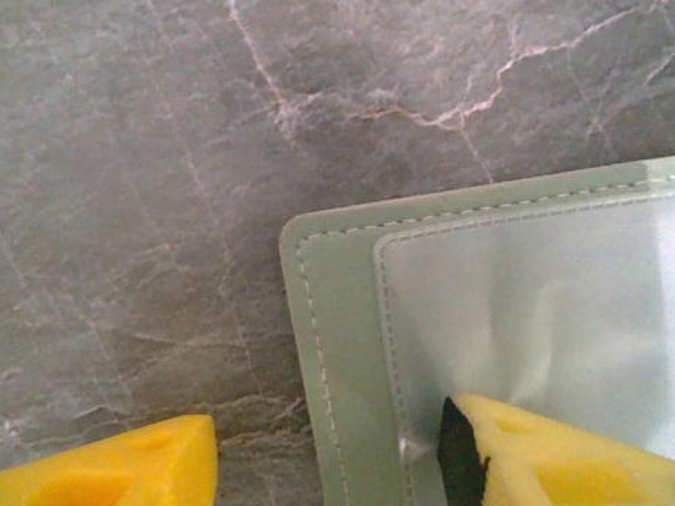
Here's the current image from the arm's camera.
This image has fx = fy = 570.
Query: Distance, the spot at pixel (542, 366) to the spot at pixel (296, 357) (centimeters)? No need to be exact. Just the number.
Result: 4
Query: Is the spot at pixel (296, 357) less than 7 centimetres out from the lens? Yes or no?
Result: no
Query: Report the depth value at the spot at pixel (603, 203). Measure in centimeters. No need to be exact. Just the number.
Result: 9
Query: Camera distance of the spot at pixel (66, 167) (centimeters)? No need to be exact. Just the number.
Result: 9
